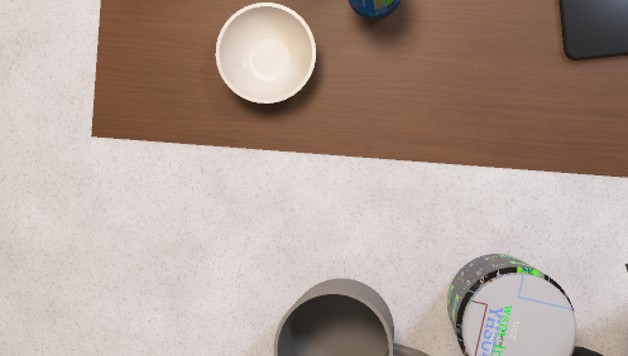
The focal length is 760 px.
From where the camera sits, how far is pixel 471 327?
1.647 ft

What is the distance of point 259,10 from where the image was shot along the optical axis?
0.638 meters

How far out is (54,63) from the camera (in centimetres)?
68.1

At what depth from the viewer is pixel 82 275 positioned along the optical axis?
676 mm

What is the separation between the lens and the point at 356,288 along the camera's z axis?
603 millimetres

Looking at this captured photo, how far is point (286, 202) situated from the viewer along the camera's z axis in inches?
25.82

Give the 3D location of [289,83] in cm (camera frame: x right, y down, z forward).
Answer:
(-2.0, -7.9, 64.6)

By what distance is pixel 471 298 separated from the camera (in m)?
0.509

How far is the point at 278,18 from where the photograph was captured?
643mm

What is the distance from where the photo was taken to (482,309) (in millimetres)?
501
